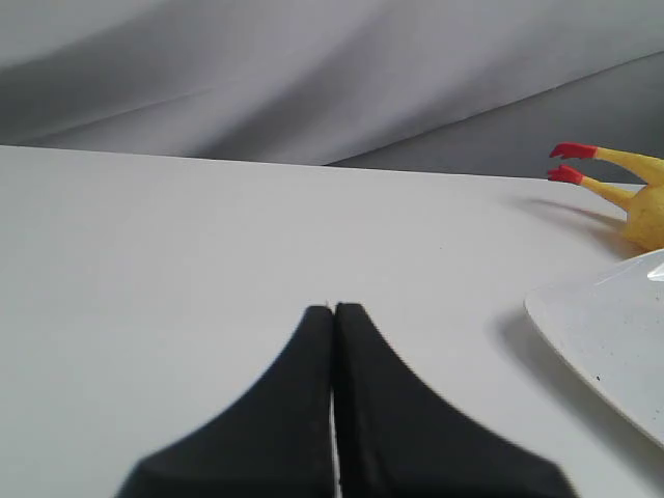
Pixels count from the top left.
> Estimate how far from the lens point (x=424, y=307) is.
[A] 41 cm [B] 92 cm [C] 138 cm [D] 62 cm
A
> So how far away from us is point (x=22, y=221) in this picture?
[A] 182 cm [B] 51 cm [C] 119 cm [D] 78 cm
B
> What's the z-distance of point (x=435, y=324) from the camera?
[A] 40 cm [B] 19 cm
A
> Between point (x=98, y=291) and point (x=237, y=119), which is nearer the lens?
[A] point (x=98, y=291) [B] point (x=237, y=119)
A
> How far is point (x=22, y=221) away from point (x=237, y=119)?
[A] 28 cm [B] 42 cm [C] 19 cm
B
